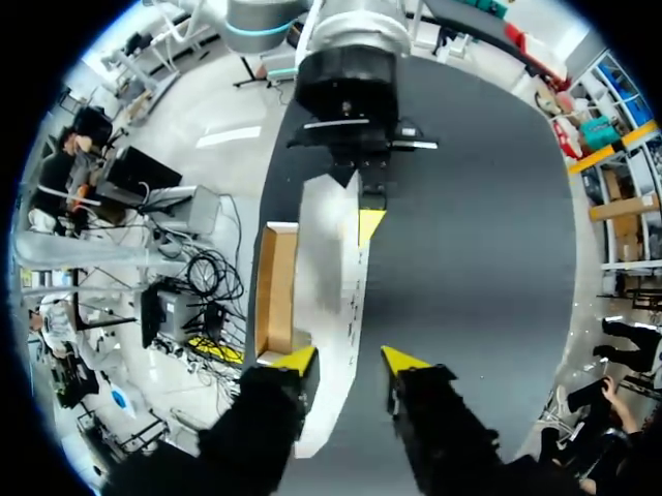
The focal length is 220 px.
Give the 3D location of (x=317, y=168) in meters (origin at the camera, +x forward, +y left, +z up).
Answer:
(0.324, 0.047, 0.156)

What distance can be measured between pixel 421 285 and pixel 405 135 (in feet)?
0.710

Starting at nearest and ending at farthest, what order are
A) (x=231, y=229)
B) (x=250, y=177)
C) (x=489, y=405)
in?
1. (x=489, y=405)
2. (x=231, y=229)
3. (x=250, y=177)

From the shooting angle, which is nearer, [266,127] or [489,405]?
[489,405]

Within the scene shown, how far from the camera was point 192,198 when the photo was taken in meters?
0.787

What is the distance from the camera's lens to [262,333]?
0.968ft

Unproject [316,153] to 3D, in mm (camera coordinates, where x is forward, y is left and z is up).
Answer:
(326, 51, 187)

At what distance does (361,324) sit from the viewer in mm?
309

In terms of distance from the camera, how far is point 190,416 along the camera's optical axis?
3.522ft

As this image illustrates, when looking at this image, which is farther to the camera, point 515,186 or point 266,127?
point 266,127

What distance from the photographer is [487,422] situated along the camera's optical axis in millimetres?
292

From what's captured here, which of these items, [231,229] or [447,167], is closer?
[447,167]

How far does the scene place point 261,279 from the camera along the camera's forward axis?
0.288 m

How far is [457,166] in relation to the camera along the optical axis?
31.7 centimetres

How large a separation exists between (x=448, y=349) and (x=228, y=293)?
1.024 meters

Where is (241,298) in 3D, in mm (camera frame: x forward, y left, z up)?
(987, 523, -165)

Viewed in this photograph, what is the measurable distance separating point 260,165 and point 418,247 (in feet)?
3.826

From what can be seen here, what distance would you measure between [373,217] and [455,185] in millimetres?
231

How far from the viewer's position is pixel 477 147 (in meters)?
0.317

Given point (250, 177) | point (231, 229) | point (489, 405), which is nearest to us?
point (489, 405)

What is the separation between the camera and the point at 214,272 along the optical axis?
967 millimetres

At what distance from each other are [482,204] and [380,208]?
257mm

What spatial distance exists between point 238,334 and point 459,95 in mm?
1281
